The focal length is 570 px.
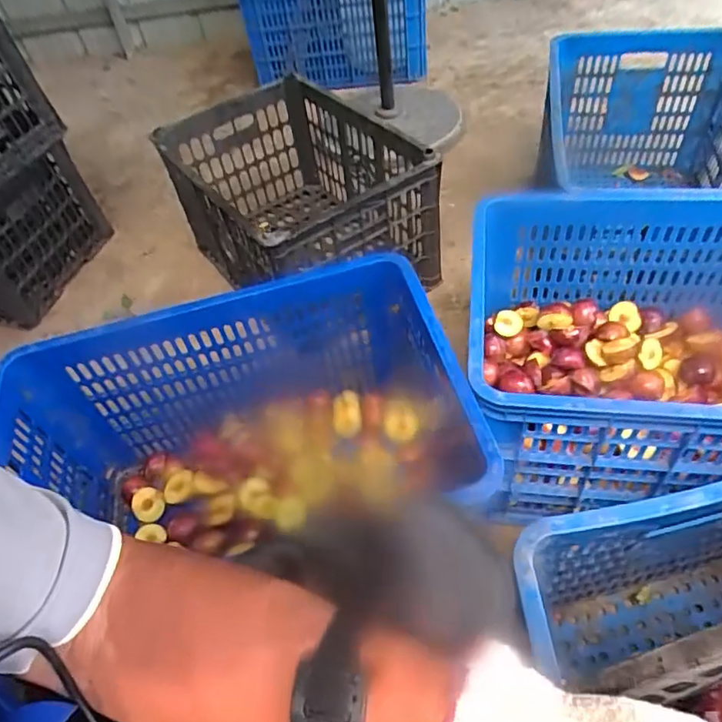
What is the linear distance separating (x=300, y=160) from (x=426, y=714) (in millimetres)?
1137

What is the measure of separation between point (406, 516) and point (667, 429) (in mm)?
343

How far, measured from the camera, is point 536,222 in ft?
2.658

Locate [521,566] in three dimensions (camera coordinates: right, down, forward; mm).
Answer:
(136, 173, 479)

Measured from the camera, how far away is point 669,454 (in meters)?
0.632

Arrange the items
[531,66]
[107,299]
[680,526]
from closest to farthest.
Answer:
[680,526]
[107,299]
[531,66]

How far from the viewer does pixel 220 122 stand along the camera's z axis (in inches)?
43.04

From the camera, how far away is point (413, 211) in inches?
38.87

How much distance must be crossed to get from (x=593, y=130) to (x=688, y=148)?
8.26 inches

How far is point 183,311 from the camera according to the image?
704 mm

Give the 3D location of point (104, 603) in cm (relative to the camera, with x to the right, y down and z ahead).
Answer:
(-13.4, 12.7, 29.7)

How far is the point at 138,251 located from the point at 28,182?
0.241 meters

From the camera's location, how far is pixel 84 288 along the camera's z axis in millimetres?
1169

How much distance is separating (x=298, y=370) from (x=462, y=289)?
397 mm

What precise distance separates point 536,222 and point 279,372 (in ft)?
1.430

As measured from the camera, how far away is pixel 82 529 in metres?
0.313

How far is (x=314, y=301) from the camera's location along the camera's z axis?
762 millimetres

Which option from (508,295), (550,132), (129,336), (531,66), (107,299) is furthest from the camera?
(531,66)

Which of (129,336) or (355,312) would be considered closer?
(129,336)

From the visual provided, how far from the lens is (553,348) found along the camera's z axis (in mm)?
882

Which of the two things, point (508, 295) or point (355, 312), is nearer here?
point (355, 312)

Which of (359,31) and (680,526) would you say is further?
(359,31)

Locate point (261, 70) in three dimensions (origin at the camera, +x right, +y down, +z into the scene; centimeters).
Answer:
(-26.2, -76.5, 149.2)
